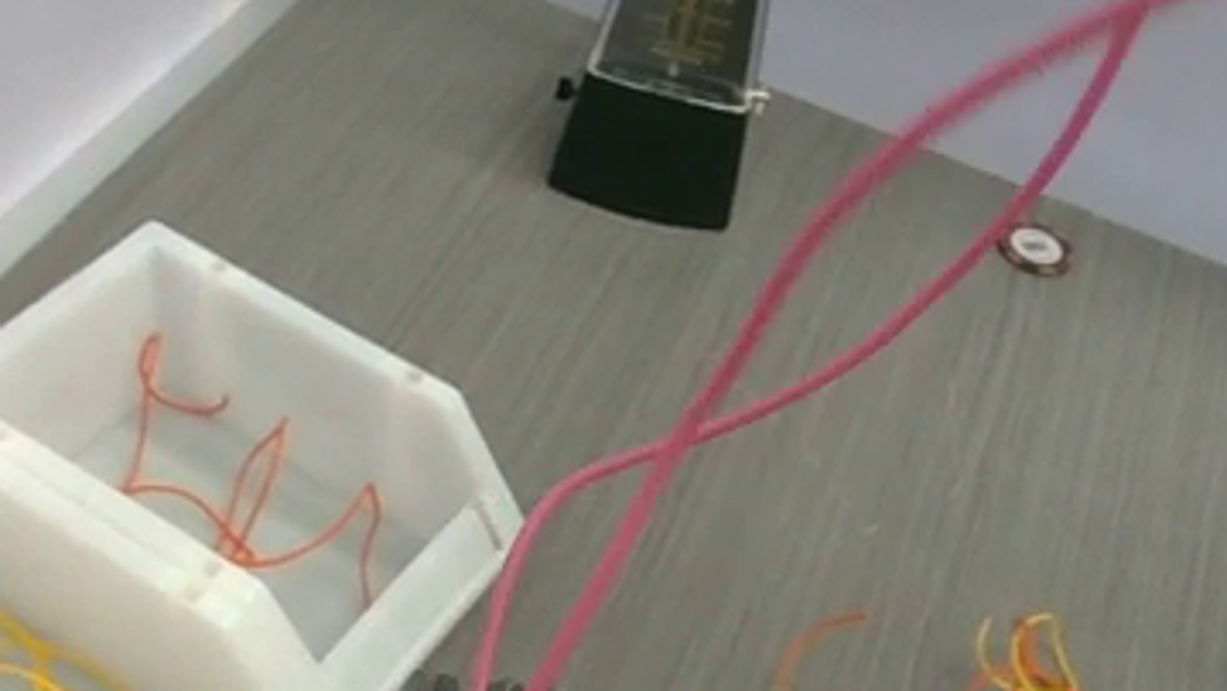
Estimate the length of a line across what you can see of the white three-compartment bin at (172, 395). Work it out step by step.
Real size ≈ 18.9 cm
Edges: (54, 287), (459, 619)
Apparent size = √((459 - 54)² + (619 - 287)²) = 524 px
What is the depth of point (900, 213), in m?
0.766
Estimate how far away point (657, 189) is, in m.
0.723
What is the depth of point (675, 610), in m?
0.583
